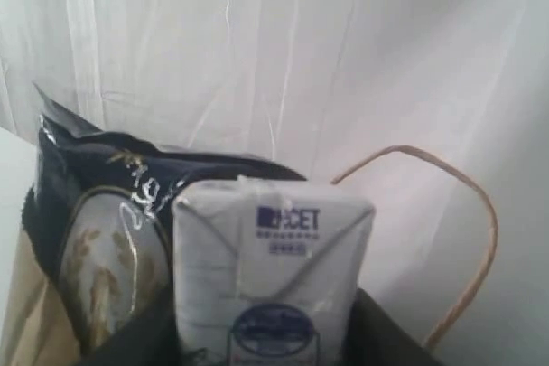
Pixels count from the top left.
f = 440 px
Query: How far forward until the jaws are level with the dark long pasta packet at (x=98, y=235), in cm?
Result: 1.6 centimeters.
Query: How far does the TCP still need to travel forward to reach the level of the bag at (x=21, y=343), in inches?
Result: 0.8 inches.
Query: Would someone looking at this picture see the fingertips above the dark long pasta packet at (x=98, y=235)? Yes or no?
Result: No.
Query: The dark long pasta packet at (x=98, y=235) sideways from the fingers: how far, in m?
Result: Left: 0.048 meters.
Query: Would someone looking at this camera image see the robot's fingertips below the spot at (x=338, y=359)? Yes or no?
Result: No.
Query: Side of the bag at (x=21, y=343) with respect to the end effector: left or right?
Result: Left.
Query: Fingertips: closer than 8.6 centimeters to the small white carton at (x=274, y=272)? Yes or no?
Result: Yes.
